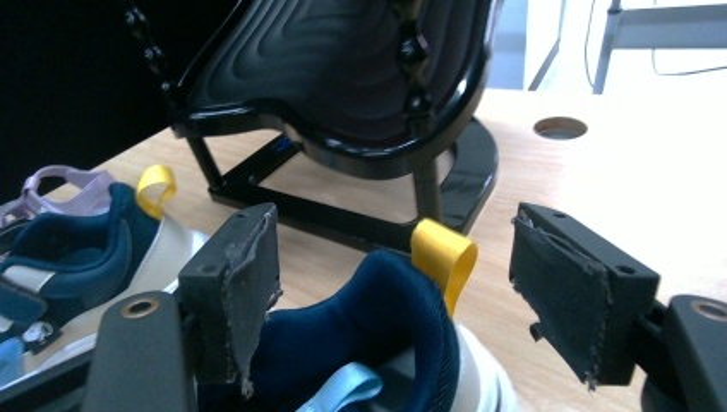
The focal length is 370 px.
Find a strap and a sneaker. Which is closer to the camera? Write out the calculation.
Strap: at (443, 251), depth: about 12.7 cm
Sneaker: at (122, 254), depth: about 21.9 cm
Compare the depths: 12.7 < 21.9
Answer: strap
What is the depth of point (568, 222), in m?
0.09
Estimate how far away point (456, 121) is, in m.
0.21
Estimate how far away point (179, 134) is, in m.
0.32
